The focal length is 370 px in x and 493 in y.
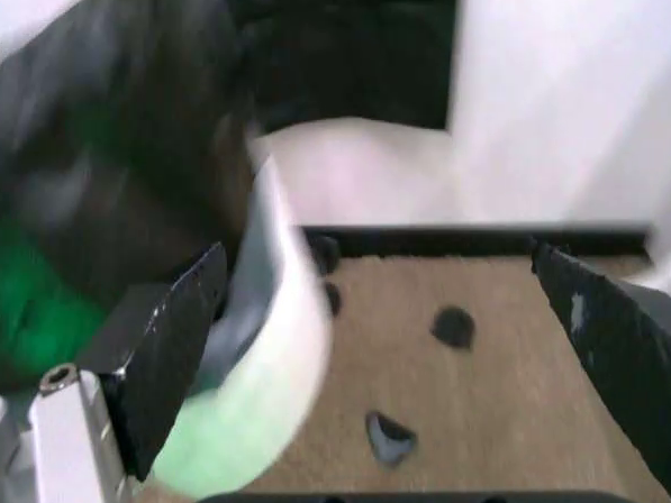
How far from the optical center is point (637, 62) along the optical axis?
0.45 meters

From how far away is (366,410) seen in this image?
50.0cm

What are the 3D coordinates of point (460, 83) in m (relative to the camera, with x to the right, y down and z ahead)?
(0.168, -0.169, 0.488)

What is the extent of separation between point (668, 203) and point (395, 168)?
0.41 meters

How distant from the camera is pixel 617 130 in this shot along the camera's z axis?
493mm

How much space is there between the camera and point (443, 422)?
0.48 meters

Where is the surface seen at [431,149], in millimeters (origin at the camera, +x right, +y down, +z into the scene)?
(142, -114, 543)

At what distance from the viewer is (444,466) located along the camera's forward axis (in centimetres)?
45.0

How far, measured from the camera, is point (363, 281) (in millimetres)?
626

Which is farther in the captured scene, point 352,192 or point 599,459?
point 352,192

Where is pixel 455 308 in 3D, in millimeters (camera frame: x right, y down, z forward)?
(190, 67, 578)

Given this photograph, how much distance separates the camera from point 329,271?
64.1 centimetres

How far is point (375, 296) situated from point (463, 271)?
15.3 centimetres

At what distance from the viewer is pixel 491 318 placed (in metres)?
0.56

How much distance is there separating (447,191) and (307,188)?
226 millimetres

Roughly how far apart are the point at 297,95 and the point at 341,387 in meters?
0.31

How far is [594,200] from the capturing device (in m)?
0.56

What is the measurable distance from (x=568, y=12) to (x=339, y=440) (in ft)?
1.60

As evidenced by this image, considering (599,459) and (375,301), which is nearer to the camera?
(599,459)

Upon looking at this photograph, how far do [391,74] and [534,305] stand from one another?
0.35 metres
